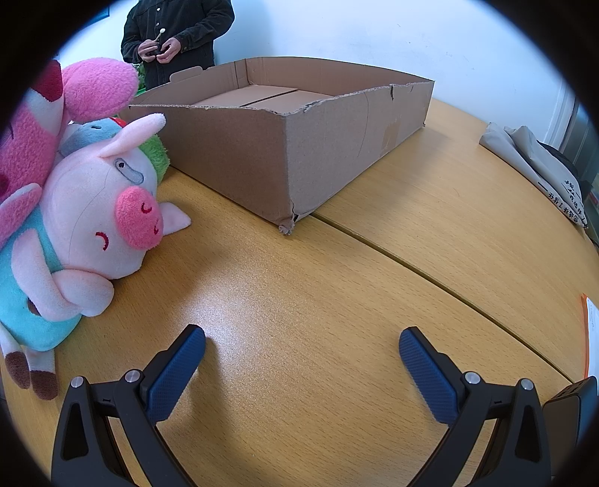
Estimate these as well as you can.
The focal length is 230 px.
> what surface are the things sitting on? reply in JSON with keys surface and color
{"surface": "wood-look tabletop", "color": "light brown"}
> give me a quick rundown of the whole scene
A two-fingered gripper is over a work area with an open cardboard box toward the back and a pile of plush toys, including a pink pig, on the left. A grey cloth item is off to the right. Someone in dark clothing is standing behind the box, holding something small.
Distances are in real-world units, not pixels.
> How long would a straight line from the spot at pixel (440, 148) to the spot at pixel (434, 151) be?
Estimated: 2.6 centimetres.
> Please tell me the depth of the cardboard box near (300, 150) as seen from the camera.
Roughly 11.5 centimetres from the viewpoint.
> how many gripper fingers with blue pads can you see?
There are two.
